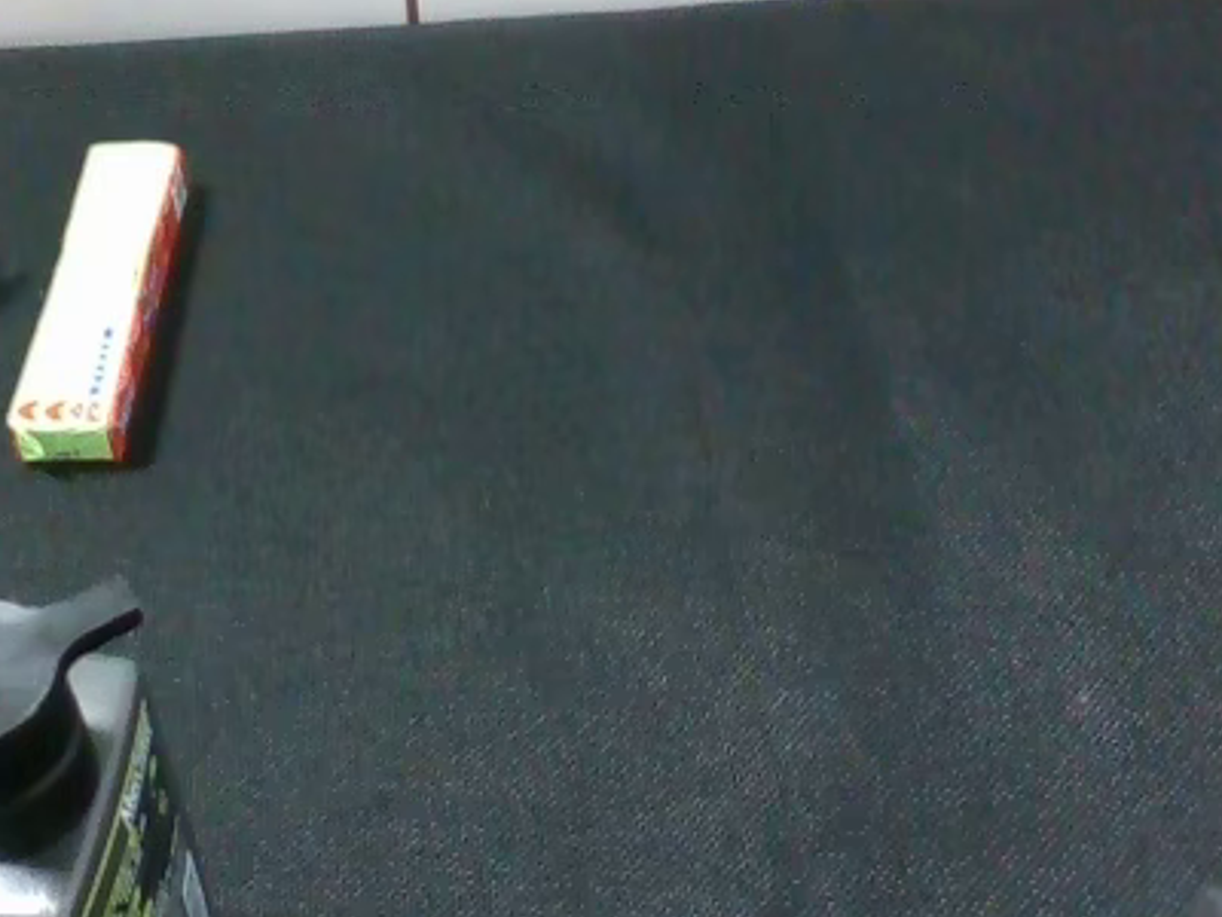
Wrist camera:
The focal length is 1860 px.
In the real world, how wide is the white toothpaste carton? -> 3.2 centimeters
What's the z-distance of the white toothpaste carton from the camera? -> 53.2 centimeters
